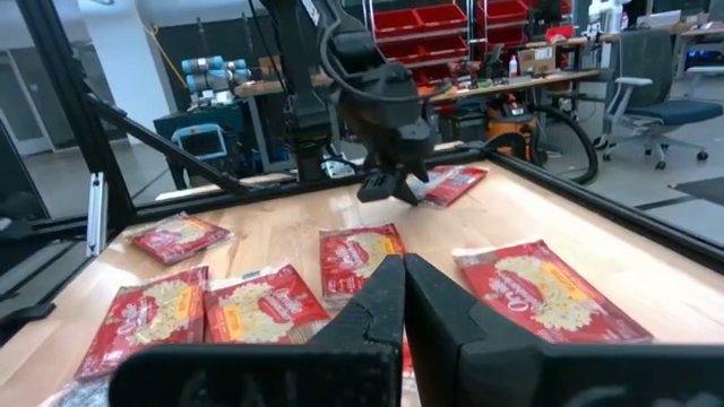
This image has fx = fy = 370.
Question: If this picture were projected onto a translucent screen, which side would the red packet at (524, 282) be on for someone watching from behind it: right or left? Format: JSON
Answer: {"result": "left"}

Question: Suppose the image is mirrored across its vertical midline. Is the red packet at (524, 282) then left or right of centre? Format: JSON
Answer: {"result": "left"}

